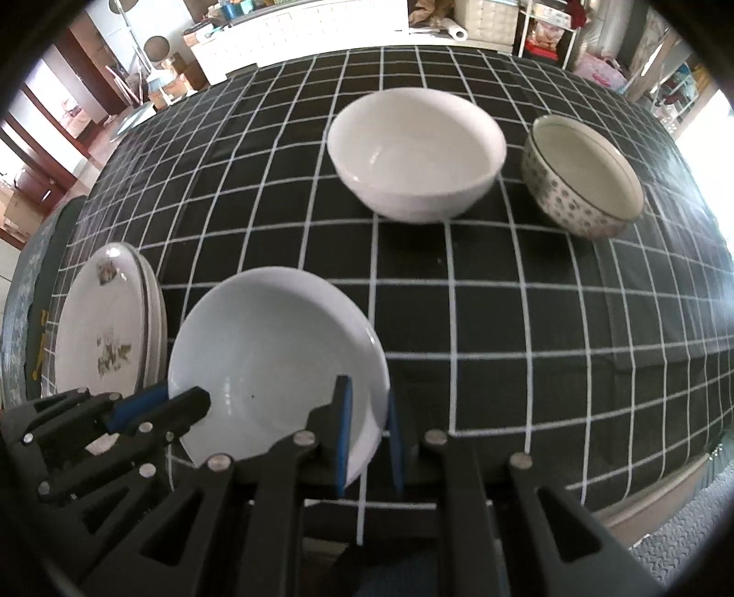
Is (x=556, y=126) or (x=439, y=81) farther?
(x=439, y=81)

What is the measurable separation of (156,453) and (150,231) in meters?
0.20

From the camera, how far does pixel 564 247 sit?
144 mm

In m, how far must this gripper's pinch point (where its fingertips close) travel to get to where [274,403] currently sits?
0.05

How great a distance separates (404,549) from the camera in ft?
0.36

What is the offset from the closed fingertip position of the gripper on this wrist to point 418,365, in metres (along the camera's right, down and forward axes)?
(0.024, -0.010, 0.007)

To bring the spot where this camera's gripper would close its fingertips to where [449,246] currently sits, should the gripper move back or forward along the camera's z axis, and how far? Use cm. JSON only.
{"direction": "forward", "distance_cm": 2.2}

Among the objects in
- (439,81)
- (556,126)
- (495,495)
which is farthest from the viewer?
(439,81)

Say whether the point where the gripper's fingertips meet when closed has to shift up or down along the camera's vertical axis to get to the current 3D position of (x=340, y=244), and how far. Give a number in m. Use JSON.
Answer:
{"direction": "up", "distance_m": 0.076}

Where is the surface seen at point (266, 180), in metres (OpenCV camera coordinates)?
(-0.074, -0.097, 0.181)

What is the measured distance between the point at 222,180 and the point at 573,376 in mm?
280

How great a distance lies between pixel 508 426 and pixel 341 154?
0.16 meters

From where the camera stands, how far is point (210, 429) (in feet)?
0.41

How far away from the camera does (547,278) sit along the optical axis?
140 mm

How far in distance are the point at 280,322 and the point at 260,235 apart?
67mm

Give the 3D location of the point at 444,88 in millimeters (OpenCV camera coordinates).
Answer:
(73, -213, 197)

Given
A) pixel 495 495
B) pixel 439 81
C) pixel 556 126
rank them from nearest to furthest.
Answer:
pixel 495 495 < pixel 556 126 < pixel 439 81

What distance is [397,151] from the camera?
0.15 meters

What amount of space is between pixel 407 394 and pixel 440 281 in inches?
2.60

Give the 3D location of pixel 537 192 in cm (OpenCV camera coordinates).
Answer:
(9.6, -6.8, 12.8)

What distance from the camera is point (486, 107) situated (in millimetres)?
185

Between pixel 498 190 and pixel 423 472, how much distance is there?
0.17 meters

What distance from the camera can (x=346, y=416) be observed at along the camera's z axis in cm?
9.5

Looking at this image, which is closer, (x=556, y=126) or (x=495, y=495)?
(x=495, y=495)

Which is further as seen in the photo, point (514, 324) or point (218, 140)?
point (218, 140)

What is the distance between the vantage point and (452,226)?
15.5 cm

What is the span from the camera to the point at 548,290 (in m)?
0.14
